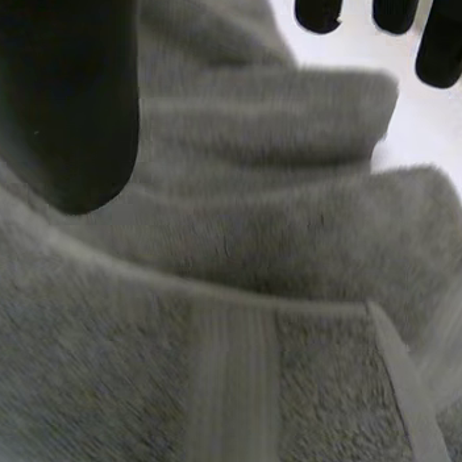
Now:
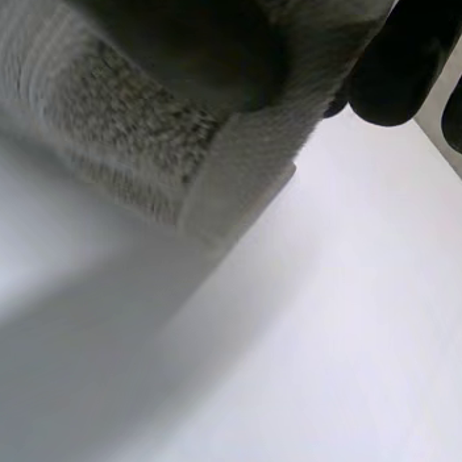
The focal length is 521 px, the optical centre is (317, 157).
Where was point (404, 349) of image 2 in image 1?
out of view
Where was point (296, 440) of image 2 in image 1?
out of view
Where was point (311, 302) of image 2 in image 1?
out of view
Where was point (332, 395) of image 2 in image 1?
out of view
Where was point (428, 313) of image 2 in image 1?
out of view
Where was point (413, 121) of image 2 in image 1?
out of view
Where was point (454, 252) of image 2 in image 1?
out of view
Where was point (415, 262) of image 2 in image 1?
out of view
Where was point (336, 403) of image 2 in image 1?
out of view
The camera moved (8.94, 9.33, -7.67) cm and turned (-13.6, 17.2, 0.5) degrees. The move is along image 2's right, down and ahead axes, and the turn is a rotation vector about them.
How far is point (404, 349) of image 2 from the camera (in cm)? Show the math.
Match in image 1: out of view, so can't triangulate
Depth by eye ≈ 42.8 cm
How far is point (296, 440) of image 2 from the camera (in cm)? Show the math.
Match in image 1: out of view, so can't triangulate
Depth by eye ≈ 31.1 cm
